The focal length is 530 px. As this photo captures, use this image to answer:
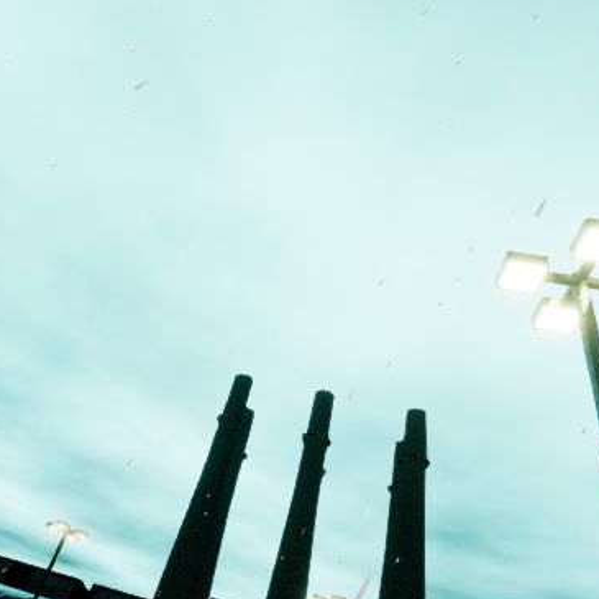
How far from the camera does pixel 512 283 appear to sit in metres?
9.42

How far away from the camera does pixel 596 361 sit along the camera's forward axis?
8.04 meters

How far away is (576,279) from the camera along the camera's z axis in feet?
30.0

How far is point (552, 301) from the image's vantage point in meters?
9.70

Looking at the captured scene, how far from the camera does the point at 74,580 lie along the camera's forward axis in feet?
144

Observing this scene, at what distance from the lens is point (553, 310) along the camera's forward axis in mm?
9719

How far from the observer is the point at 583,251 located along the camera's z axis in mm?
8677
